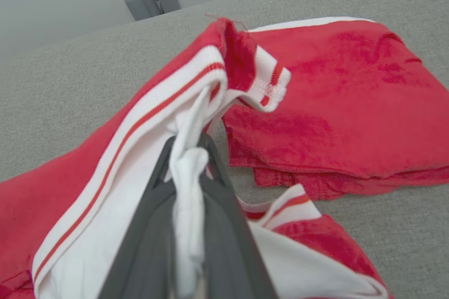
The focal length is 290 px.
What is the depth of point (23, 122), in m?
0.338
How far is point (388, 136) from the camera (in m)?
0.176
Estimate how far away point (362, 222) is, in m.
0.196
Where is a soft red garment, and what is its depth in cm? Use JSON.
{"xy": [367, 133], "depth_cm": 18.0}
